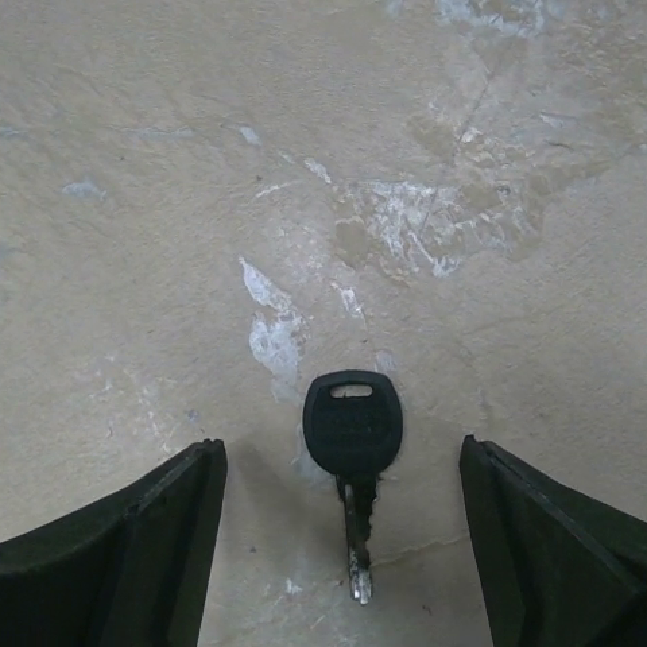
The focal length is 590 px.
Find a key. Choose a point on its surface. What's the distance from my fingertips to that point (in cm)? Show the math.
Where the fingertips would meet: at (344, 435), depth: about 14.8 cm
Key: at (351, 417), depth: about 15.6 cm
Ahead = object depth - fingertip depth = 15.6 - 14.8 = 0.8 cm
Right of the fingertips: about 0.2 cm
Down from the fingertips: about -0.3 cm
Distance = sqrt(ahead^2 + right^2 + down^2) = sqrt(0.8^2 + 0.2^2 + (-0.3)^2) = 0.9 cm
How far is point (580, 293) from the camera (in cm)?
15.7
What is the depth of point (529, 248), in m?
0.16
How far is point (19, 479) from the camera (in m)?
0.17
